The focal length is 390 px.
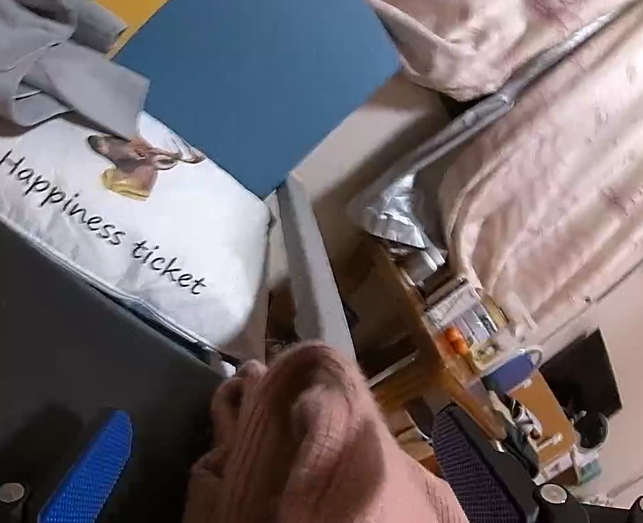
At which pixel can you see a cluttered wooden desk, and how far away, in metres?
[466,333], 1.024 metres

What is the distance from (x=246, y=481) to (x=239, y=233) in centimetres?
43.2

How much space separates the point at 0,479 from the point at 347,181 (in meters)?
1.022

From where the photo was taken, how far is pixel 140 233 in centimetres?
39.6

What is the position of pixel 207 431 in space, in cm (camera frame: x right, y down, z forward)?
(-5.8, 8.7, 18.3)

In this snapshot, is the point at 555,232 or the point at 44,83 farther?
the point at 555,232

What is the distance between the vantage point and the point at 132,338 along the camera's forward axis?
182mm

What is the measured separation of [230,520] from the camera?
0.367 feet

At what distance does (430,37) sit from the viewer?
73.2 cm

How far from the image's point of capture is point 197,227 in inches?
18.14

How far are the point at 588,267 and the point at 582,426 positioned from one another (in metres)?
1.123

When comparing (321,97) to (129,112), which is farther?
(321,97)

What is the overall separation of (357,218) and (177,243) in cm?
63.2

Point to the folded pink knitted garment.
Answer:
(314, 518)

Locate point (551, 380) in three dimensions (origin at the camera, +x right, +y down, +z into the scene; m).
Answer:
(1.257, 0.601, 1.792)

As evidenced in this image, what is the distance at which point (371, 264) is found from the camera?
44.66 inches

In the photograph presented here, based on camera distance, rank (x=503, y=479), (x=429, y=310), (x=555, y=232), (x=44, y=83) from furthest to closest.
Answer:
(x=555, y=232)
(x=429, y=310)
(x=44, y=83)
(x=503, y=479)

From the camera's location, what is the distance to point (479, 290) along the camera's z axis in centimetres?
104.6

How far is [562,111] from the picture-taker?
83.5 centimetres
